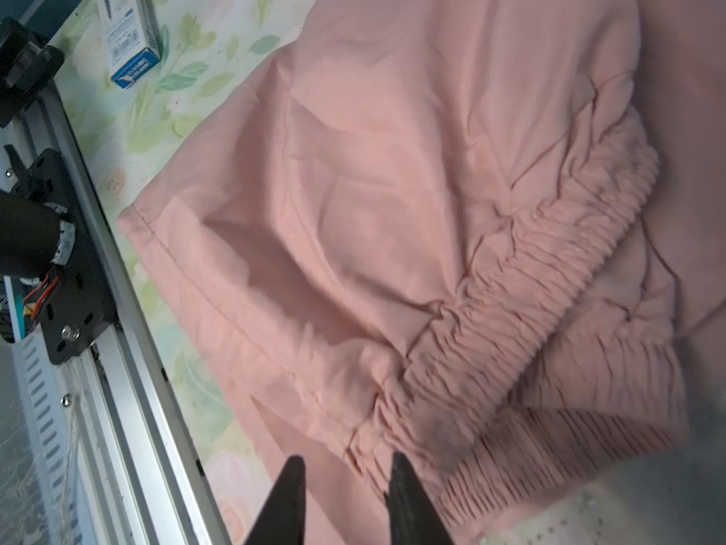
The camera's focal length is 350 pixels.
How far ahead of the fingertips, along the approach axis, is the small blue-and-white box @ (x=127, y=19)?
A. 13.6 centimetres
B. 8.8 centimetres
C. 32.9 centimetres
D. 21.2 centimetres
C
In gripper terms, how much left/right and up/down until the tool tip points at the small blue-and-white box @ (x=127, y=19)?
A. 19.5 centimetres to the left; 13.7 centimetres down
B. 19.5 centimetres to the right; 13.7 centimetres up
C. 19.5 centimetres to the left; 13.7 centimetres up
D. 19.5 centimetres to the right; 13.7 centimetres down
C
